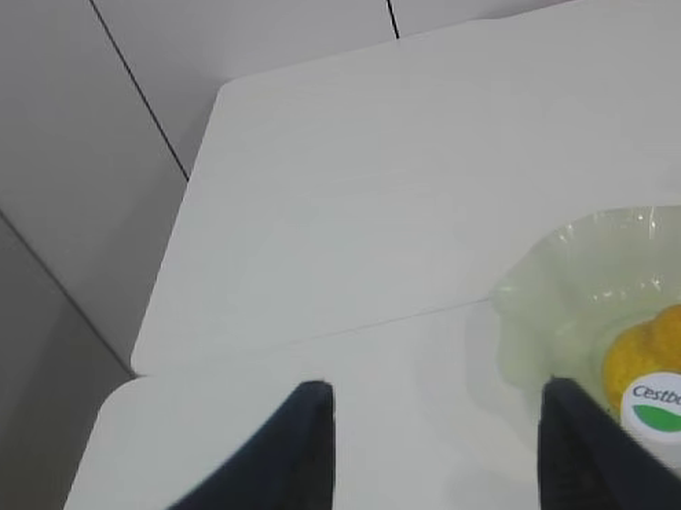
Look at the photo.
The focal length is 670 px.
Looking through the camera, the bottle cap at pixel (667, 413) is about 24.3 cm away.
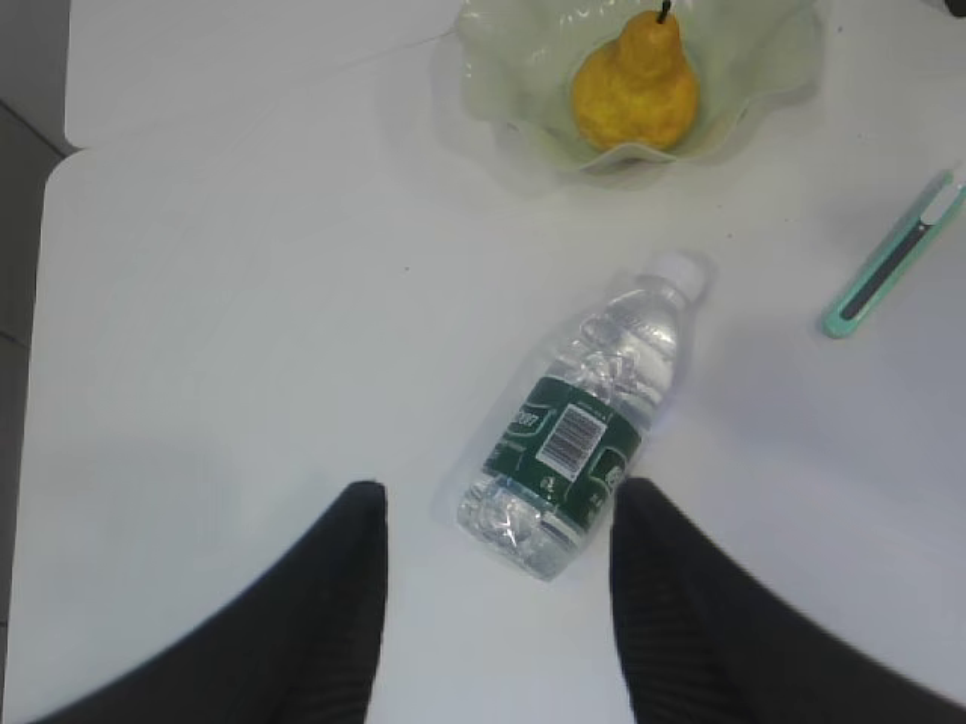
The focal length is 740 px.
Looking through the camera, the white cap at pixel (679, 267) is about 38.6 cm away.
